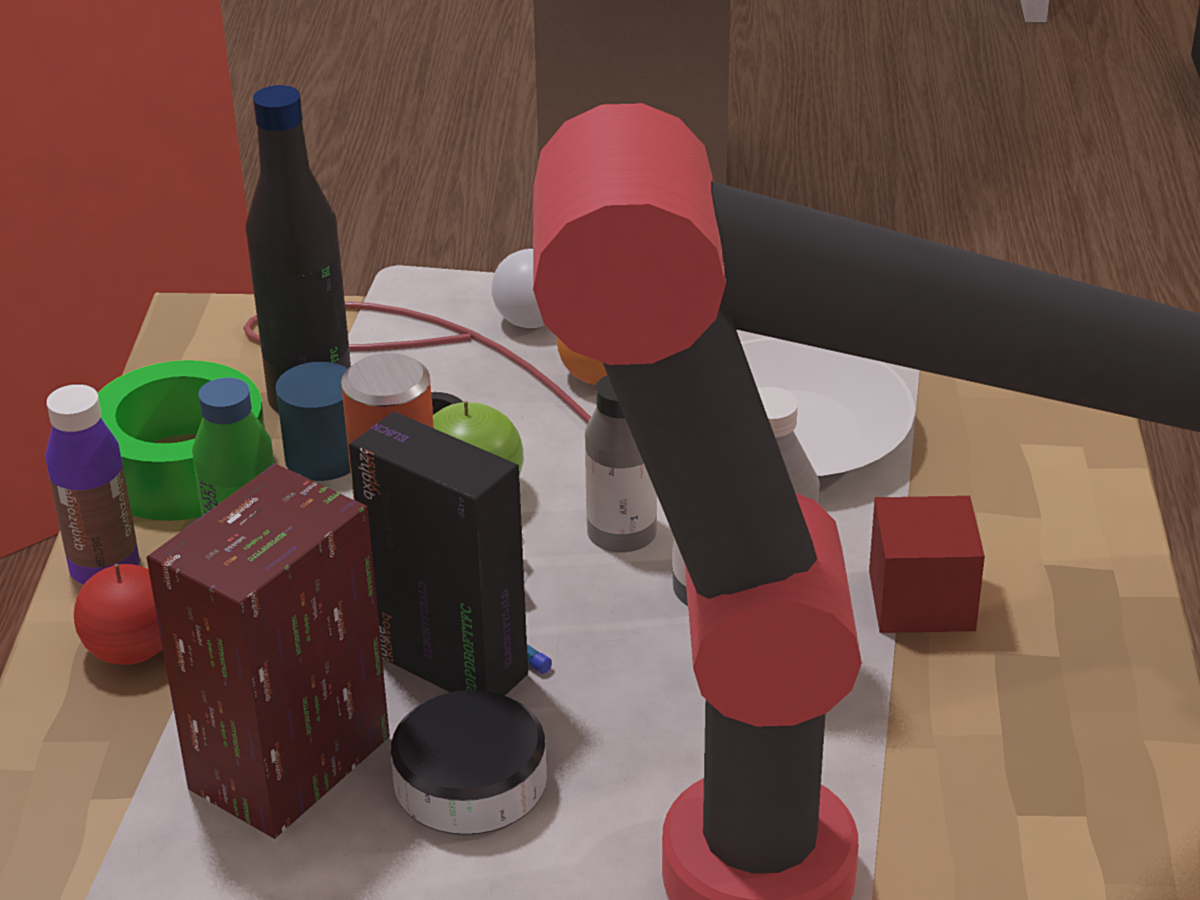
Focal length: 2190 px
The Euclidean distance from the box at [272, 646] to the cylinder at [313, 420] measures 1 foot.
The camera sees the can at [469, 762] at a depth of 4 feet.
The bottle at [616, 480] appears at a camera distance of 4 feet.
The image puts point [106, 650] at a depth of 4 feet.
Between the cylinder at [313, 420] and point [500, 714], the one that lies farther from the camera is the cylinder at [313, 420].
